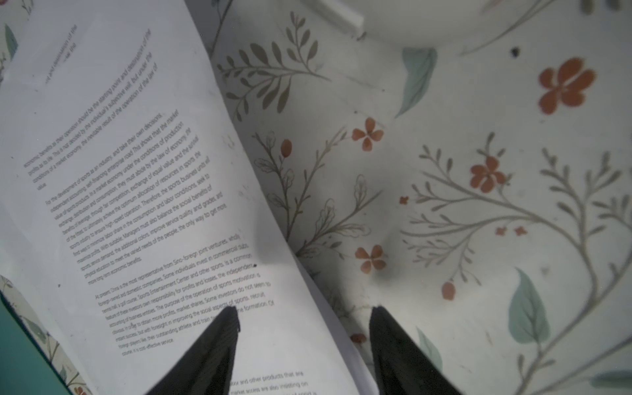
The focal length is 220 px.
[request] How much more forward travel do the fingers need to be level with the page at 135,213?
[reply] Looking down the gripper's axis, the fingertips are behind the page at 135,213 by 6.0 cm.
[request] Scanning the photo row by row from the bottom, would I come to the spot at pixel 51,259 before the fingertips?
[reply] No.
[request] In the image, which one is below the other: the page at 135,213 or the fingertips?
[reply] The fingertips appear below the page at 135,213 in the image.
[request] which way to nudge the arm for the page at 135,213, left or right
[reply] To grasp the page at 135,213, the jaws have to slide left.
